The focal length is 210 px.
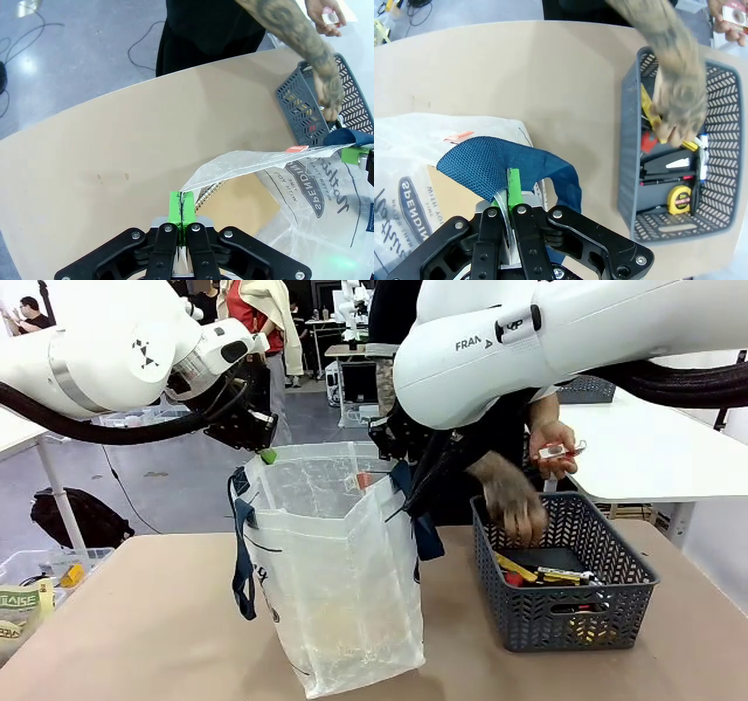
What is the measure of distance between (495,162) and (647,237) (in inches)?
9.56

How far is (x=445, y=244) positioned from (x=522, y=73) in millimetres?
296

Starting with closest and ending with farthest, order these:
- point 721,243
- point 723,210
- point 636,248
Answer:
point 636,248, point 723,210, point 721,243

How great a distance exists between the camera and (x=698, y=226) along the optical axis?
0.898 ft

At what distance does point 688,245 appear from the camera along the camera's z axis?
365mm

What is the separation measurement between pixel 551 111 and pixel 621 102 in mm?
113

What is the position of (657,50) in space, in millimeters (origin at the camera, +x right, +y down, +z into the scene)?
(100, -97, 190)

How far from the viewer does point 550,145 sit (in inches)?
13.14

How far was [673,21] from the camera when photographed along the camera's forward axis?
166 mm

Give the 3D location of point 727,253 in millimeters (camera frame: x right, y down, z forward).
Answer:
(409, 267, 352)

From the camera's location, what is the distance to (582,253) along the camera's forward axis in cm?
9.5

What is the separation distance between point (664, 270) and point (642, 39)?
1.533 ft

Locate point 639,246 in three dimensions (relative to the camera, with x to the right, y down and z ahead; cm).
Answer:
(3.5, 4.5, 8.2)

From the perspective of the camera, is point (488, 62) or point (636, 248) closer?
point (636, 248)

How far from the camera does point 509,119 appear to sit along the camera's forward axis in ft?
1.073

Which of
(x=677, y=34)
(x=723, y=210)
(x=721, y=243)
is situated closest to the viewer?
(x=677, y=34)

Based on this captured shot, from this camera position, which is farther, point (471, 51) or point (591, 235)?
point (471, 51)

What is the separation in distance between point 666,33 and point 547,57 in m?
0.201

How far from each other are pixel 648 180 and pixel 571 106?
173mm

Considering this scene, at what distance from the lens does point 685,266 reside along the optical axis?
360 mm

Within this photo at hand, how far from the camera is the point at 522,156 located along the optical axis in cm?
15.3

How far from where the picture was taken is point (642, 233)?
27.5cm

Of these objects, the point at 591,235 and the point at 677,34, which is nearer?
the point at 591,235
